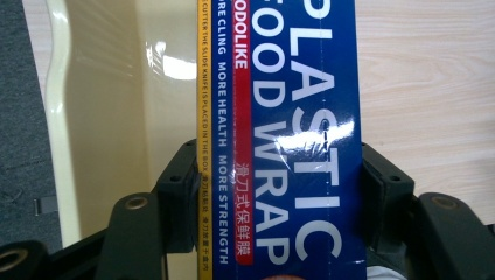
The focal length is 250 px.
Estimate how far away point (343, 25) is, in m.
0.088
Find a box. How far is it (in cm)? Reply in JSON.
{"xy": [279, 132], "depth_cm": 8.4}
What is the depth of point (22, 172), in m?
0.912
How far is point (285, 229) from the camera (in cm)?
8.1
